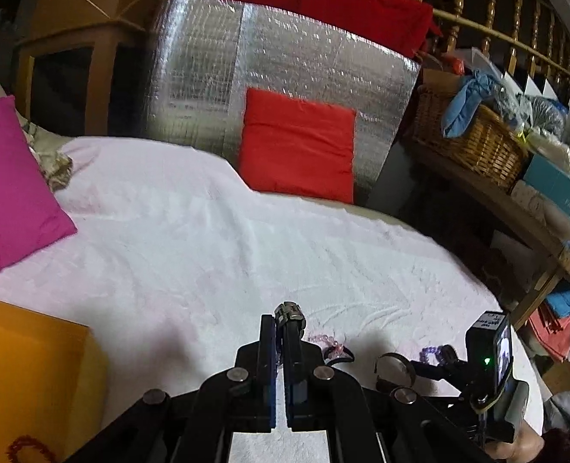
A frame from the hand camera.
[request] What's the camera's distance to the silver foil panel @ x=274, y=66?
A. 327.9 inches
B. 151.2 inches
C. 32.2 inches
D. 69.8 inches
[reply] C. 32.2 inches
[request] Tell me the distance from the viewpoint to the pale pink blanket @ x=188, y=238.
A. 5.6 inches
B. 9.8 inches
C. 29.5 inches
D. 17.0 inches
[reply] D. 17.0 inches
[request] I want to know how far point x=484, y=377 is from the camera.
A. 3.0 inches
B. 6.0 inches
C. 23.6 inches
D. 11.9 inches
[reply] B. 6.0 inches
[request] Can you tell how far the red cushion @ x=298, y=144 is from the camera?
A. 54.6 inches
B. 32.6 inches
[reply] B. 32.6 inches
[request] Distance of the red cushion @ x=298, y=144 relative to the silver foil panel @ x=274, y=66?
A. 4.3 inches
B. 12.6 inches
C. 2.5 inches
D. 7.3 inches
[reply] B. 12.6 inches
